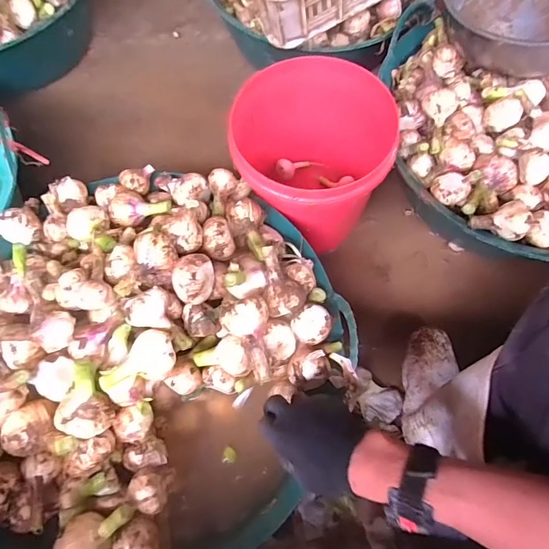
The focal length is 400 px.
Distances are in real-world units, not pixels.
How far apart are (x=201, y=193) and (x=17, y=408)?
1.147 ft

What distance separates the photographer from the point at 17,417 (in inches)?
17.14

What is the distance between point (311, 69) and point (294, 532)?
687 millimetres

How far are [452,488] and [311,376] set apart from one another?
201mm

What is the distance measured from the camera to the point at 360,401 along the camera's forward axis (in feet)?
2.128

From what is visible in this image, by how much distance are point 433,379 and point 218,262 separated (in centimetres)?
37.7

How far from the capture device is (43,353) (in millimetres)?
442

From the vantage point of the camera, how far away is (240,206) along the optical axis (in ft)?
1.794

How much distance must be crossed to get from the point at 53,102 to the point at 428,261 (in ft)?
2.881

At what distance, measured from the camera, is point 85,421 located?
429mm

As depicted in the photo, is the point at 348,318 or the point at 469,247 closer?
the point at 348,318

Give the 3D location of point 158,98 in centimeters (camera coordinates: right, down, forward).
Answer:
(-27.0, -41.0, 92.7)

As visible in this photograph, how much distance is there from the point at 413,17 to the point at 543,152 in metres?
0.347

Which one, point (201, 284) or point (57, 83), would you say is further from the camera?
point (57, 83)

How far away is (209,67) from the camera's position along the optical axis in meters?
0.934

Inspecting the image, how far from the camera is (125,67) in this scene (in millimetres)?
938

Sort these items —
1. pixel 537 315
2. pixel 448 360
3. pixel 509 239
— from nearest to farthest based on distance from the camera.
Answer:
pixel 537 315, pixel 509 239, pixel 448 360

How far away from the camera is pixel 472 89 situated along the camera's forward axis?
0.644 meters

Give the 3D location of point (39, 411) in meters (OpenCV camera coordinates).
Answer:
(-0.266, 0.155, 0.450)

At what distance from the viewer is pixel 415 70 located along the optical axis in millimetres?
681

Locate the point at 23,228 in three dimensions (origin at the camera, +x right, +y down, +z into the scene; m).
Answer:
(-0.344, -0.063, 0.544)

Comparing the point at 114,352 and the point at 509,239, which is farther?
the point at 509,239

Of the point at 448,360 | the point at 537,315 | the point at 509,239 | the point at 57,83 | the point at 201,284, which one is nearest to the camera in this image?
the point at 537,315
